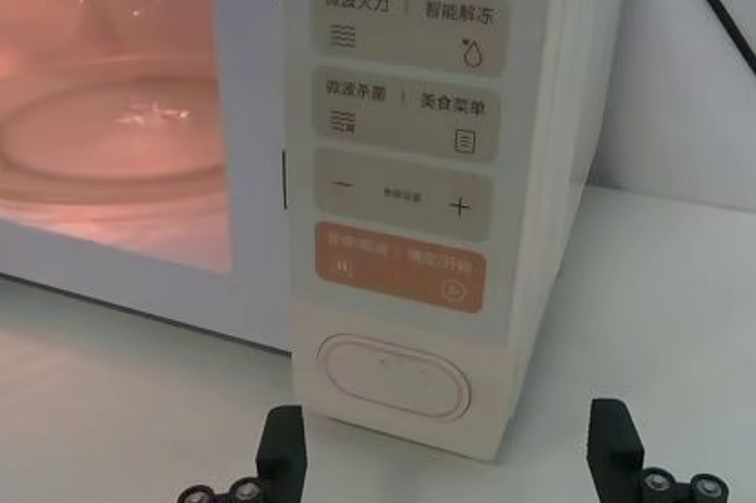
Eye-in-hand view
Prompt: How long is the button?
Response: 6 centimetres

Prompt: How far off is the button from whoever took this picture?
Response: 26 centimetres

